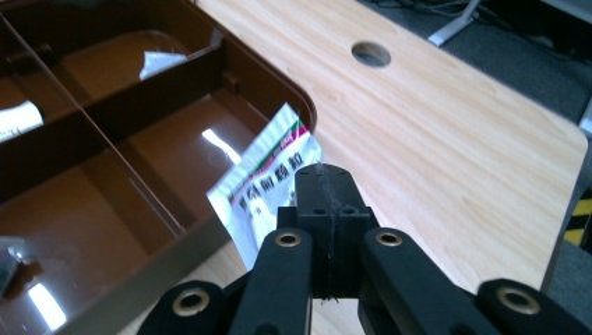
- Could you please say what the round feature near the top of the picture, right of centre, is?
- It is a round hole in the tabletop.
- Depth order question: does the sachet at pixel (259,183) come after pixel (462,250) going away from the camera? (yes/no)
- No.
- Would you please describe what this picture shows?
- A black gripper holds a white packet with dark printed characters beside a brown divided tray on a light wood-grain table.
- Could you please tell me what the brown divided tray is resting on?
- A light wood-grain table
